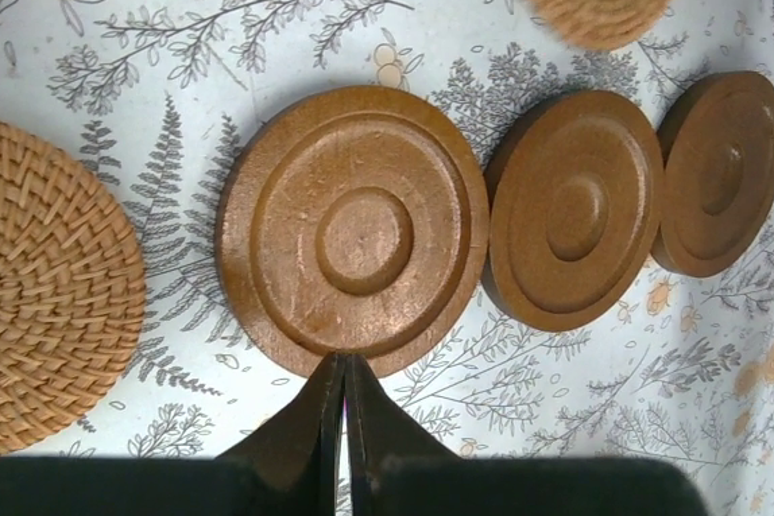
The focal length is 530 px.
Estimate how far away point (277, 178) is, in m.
0.170
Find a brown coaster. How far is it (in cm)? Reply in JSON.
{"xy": [575, 174], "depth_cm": 23.2}
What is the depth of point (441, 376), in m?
0.239
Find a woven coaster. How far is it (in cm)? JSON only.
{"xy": [33, 272], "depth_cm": 14.9}
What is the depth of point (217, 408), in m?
0.193
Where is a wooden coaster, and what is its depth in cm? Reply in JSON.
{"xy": [353, 221], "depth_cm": 19.0}
